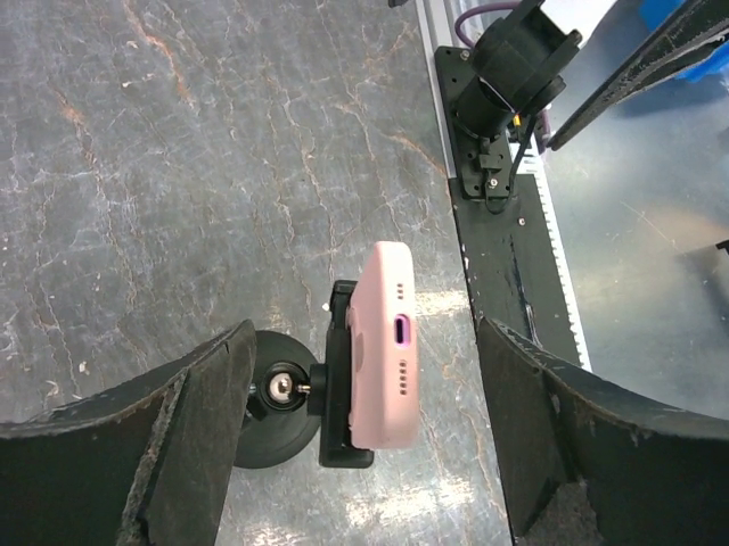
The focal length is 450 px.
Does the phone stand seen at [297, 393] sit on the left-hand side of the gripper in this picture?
yes
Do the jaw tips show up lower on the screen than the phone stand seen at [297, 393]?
No.
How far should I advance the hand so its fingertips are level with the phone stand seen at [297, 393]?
About 17 millimeters, forward only.
